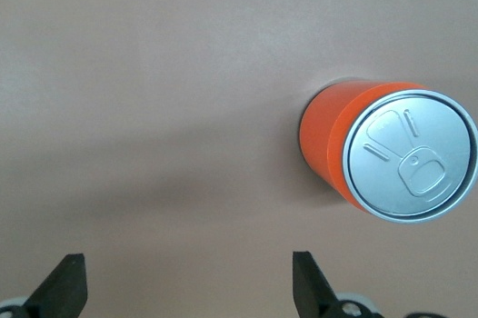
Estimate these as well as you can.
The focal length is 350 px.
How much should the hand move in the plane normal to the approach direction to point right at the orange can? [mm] Go 233 mm right and 10 mm up.
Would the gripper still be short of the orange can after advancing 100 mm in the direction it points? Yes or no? Yes.
